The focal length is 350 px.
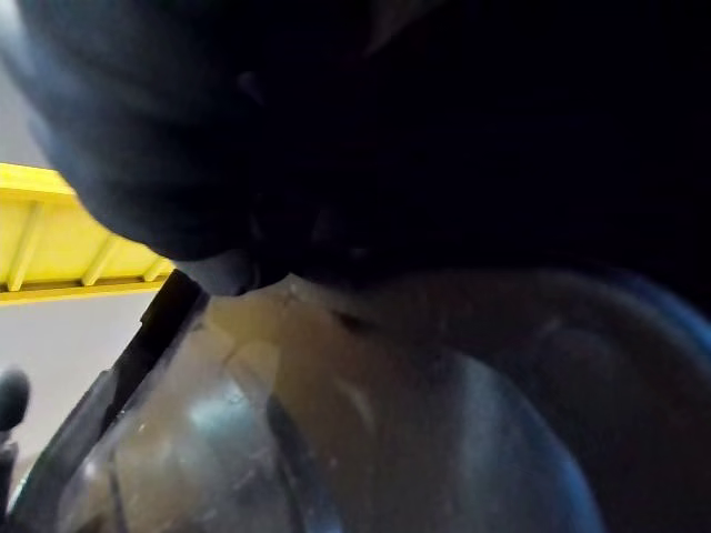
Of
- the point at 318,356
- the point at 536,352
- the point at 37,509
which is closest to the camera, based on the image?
the point at 536,352

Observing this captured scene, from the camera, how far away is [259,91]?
0.064 m

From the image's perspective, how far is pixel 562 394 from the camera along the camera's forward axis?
0.066 meters

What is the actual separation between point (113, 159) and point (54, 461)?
0.530 feet

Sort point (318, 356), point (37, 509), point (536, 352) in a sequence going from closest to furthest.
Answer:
1. point (536, 352)
2. point (318, 356)
3. point (37, 509)

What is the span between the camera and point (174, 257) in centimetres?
8.8

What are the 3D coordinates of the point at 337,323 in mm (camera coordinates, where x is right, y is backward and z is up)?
(0, -99, -11)

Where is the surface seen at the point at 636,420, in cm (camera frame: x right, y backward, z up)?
(9.0, -10.6, -4.2)

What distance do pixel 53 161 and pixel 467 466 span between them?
0.144 m

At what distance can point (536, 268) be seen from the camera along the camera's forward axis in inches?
3.04

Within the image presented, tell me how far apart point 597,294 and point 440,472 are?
0.086 meters

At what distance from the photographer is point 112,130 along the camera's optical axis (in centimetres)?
6.7

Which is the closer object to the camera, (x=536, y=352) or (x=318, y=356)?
(x=536, y=352)

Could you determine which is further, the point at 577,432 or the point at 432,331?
the point at 577,432

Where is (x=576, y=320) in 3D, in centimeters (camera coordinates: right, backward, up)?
(4.8, -7.1, -0.8)

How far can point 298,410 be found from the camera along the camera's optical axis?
0.404 feet

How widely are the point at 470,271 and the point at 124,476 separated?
16.1cm

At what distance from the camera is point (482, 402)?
2.91 inches

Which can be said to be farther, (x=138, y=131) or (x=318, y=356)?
(x=318, y=356)

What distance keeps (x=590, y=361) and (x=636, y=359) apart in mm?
70

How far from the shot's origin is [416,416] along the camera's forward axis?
3.45 inches

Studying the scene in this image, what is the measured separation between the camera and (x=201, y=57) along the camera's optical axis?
0.055 meters
